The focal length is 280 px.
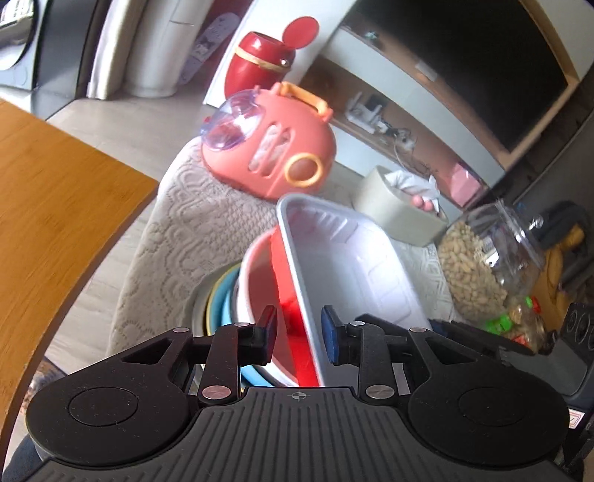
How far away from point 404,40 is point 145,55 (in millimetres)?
1471

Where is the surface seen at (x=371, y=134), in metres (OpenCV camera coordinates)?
(0.506, -0.761, 1.768)

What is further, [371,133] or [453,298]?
[371,133]

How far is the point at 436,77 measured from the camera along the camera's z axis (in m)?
1.42

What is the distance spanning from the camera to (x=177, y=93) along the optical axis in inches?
54.06

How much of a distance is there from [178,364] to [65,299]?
0.369ft

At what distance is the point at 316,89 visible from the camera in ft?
5.10

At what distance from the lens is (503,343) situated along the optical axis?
0.578 ft

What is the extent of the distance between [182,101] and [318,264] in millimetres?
1545

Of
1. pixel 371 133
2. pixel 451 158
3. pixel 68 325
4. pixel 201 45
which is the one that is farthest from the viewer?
pixel 451 158

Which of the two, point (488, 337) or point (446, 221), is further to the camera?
point (446, 221)

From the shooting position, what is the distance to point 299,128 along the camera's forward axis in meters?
0.38

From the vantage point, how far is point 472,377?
0.06 meters

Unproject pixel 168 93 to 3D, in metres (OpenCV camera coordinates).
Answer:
(-0.739, -0.869, 1.298)

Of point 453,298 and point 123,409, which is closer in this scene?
point 123,409

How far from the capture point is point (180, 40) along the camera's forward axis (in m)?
1.03

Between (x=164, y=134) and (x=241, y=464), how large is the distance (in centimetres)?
132.7

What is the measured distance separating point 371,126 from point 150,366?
204.1cm

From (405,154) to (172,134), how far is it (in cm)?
161.0

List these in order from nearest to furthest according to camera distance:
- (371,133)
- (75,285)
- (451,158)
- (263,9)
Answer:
(75,285), (263,9), (371,133), (451,158)

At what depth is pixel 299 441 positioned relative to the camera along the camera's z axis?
4.5 cm

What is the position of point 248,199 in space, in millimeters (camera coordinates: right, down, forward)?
(-80, -73, 440)

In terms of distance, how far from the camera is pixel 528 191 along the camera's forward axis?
1920 millimetres
